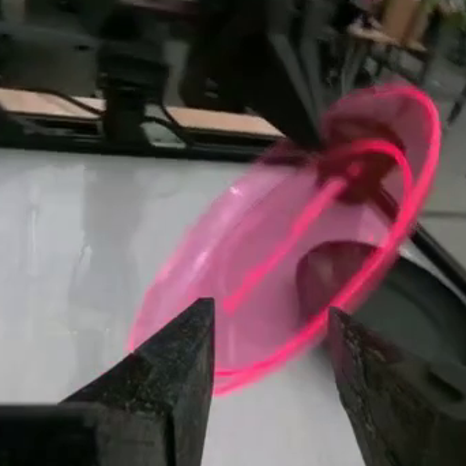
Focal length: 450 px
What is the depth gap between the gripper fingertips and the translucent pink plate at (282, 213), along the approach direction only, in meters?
about 0.116 m
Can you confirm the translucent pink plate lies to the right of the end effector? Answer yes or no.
yes
